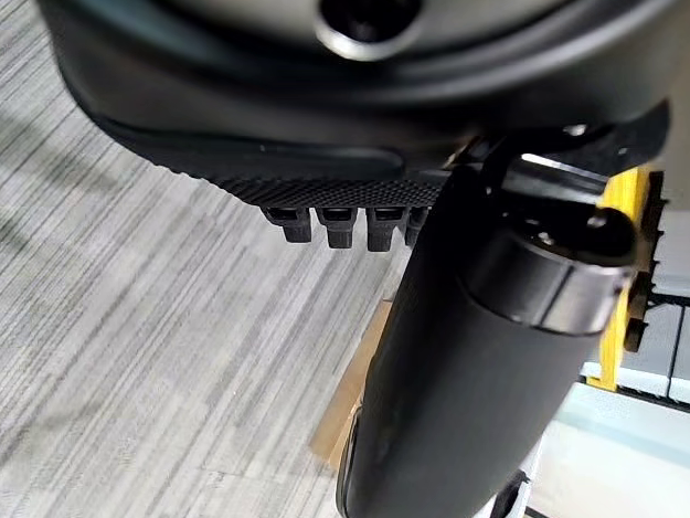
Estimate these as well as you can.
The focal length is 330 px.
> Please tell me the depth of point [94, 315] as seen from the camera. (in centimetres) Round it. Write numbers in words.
Fifty-seven centimetres
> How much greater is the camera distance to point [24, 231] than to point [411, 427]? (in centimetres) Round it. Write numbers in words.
Forty-three centimetres
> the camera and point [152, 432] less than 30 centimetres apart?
No
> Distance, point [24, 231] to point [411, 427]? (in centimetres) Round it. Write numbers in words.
Sixty-four centimetres
